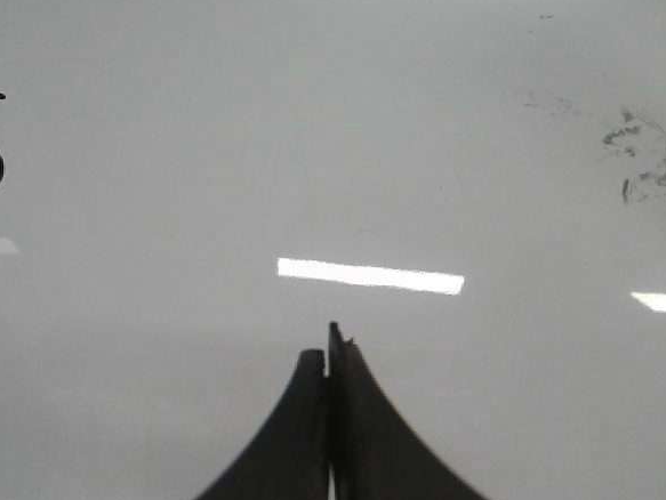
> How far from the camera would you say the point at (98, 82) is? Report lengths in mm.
344mm
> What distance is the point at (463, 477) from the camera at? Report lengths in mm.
327mm
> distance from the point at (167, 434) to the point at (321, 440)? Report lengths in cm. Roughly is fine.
27cm
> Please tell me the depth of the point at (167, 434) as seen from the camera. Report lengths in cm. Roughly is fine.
33cm
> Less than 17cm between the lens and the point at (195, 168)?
no
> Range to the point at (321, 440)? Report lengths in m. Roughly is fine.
0.08m
